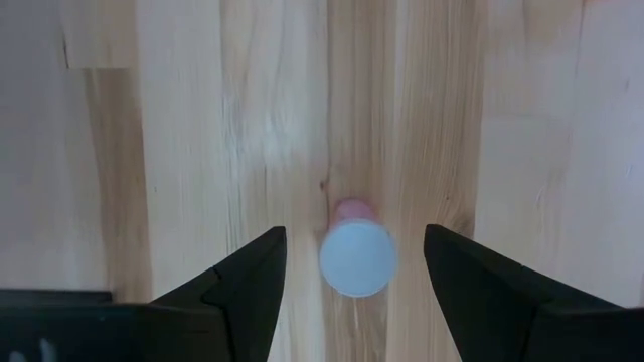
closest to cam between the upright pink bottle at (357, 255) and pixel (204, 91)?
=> upright pink bottle at (357, 255)
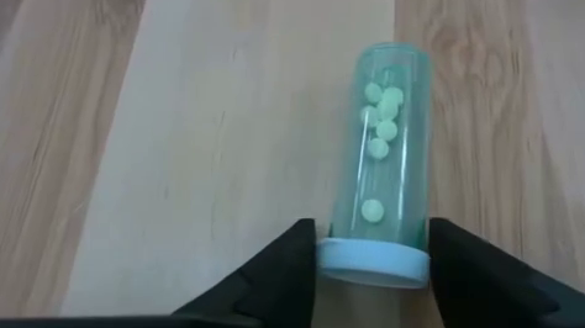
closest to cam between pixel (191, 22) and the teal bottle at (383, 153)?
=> teal bottle at (383, 153)
